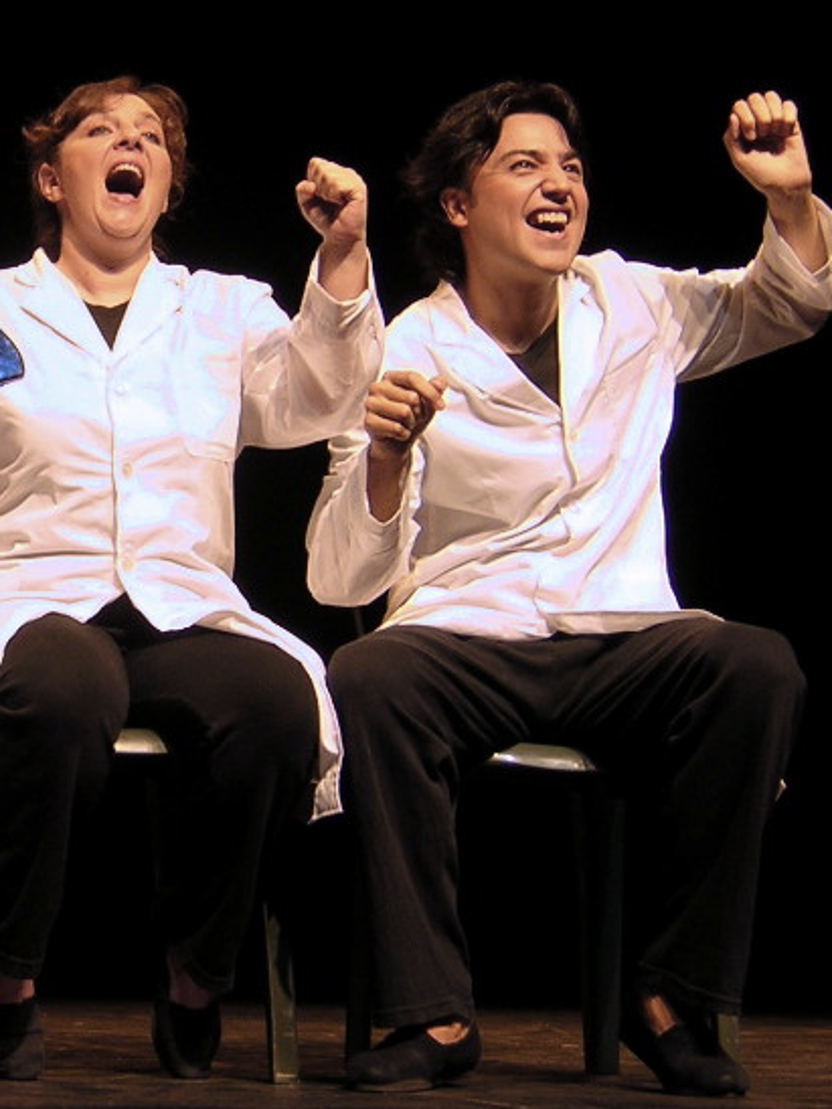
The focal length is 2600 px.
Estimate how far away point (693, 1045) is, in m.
3.25
